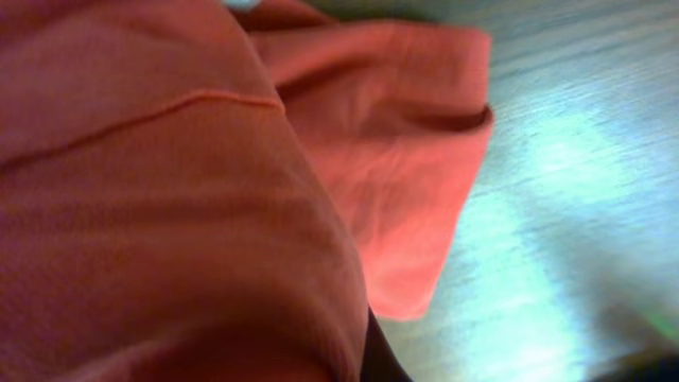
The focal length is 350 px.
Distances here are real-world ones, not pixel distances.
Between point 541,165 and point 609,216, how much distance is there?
76 mm

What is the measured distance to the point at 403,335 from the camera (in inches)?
10.27

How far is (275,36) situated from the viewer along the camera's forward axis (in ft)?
0.528

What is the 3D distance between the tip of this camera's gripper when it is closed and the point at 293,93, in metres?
0.113

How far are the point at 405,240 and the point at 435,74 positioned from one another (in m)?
0.092

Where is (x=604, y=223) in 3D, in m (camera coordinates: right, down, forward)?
(0.188, 0.022, 0.243)

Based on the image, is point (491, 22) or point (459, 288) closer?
point (491, 22)

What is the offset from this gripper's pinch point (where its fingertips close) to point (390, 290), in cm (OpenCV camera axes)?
(3.2, 2.8, 11.9)

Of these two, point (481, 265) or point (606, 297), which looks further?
point (606, 297)

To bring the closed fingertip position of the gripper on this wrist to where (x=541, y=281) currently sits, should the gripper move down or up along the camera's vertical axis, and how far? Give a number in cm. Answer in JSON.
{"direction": "down", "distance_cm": 3.4}

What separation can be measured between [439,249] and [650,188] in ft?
0.529

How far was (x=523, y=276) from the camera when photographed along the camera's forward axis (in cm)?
25.3

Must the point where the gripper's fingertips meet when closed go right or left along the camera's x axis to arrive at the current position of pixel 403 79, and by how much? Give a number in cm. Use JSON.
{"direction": "right", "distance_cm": 3.3}

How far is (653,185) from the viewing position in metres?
0.235

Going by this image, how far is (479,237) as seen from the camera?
0.232m

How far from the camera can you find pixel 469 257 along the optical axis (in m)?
0.238

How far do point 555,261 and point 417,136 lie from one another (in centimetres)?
15.9

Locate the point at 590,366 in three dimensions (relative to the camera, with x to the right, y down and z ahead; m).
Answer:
(0.227, 0.159, 0.309)

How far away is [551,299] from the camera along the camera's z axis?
0.267 metres

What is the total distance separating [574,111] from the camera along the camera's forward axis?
0.671 feet

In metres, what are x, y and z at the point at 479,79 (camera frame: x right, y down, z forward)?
(0.072, -0.058, 0.178)

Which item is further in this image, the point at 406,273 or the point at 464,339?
the point at 464,339

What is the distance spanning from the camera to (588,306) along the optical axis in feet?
0.908

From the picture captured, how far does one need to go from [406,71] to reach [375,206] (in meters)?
0.072

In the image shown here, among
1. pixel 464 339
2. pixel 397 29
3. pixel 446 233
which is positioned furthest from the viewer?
pixel 464 339

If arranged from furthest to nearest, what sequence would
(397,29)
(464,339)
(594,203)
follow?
(464,339)
(594,203)
(397,29)

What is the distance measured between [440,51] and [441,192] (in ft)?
0.245
